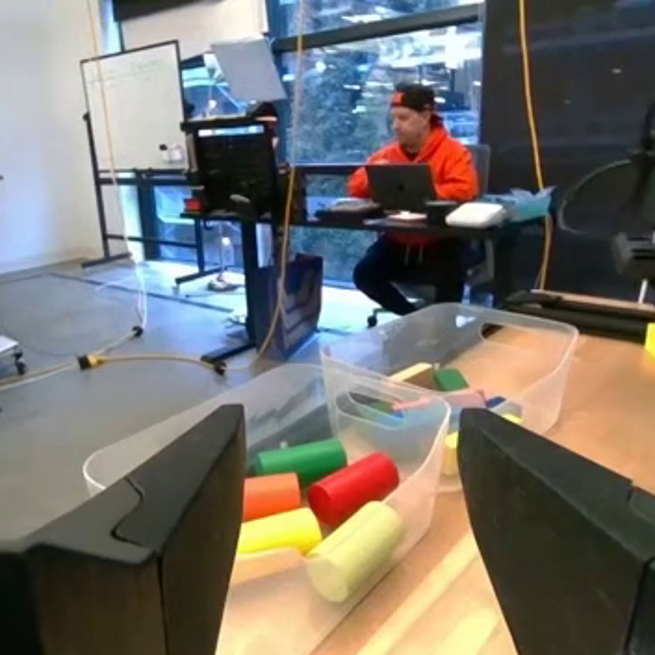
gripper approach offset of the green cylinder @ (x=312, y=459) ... 26.0 cm
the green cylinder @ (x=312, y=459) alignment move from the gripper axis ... 0.9 cm to the right, 16.6 cm down
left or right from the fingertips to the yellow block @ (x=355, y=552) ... right
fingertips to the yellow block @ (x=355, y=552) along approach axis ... 17.0 cm
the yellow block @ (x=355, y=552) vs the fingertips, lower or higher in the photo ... lower
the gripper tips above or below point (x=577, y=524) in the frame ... above
